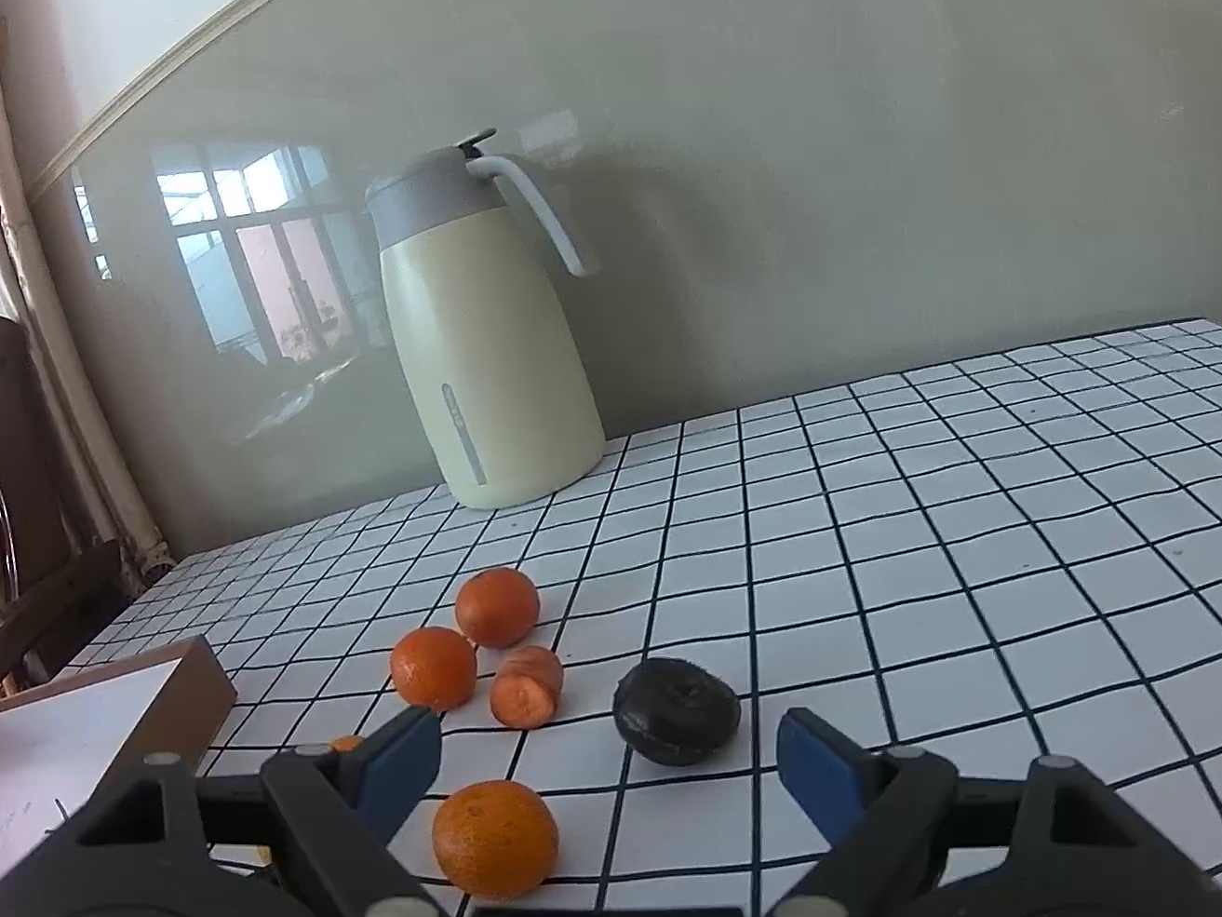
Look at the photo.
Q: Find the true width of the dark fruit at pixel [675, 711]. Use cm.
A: ~4.3 centimeters
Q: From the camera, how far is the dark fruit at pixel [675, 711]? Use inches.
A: ~8.9 inches
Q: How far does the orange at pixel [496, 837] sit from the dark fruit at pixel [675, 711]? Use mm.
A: ~72 millimeters
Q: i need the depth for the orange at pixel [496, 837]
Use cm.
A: ~19.2 centimeters
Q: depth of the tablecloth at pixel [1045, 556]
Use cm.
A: ~26.4 centimeters
